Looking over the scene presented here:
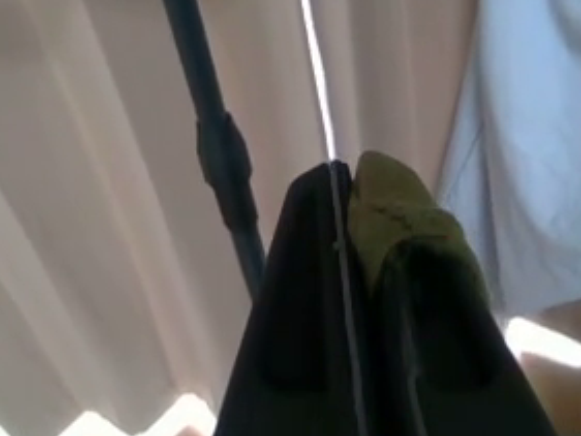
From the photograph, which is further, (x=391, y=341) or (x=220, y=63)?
(x=220, y=63)

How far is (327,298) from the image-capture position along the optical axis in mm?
98

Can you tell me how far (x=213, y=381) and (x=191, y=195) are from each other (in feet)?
1.427

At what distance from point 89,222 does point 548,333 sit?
817 mm

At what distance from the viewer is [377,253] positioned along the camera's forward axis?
0.103 m

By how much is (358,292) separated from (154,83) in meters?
0.682

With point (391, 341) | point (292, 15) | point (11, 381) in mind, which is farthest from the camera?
point (11, 381)

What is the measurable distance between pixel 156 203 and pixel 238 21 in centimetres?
25.5

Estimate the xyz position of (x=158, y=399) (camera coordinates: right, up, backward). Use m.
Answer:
(-0.244, -0.334, -1.259)

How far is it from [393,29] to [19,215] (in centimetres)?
51.6

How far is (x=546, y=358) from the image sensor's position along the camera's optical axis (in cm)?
121.7

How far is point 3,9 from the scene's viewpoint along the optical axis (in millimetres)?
685

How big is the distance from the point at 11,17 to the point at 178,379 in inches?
28.89

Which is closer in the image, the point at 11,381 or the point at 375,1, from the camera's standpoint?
the point at 375,1

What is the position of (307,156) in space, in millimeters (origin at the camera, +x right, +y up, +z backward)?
(19, 77, -841)

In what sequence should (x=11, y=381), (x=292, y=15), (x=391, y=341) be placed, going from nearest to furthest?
1. (x=391, y=341)
2. (x=292, y=15)
3. (x=11, y=381)

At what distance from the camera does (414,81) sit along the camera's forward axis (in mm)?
804

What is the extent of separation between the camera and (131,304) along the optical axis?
3.447ft

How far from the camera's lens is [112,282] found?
1.003 m

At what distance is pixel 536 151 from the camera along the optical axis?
618 mm

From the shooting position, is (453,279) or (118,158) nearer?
(453,279)

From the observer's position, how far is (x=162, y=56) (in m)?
0.731

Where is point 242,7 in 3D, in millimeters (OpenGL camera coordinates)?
(-50, 218, -702)
